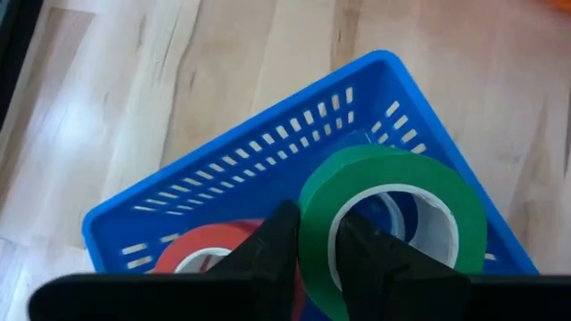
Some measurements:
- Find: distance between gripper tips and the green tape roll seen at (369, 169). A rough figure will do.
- 0.03 m
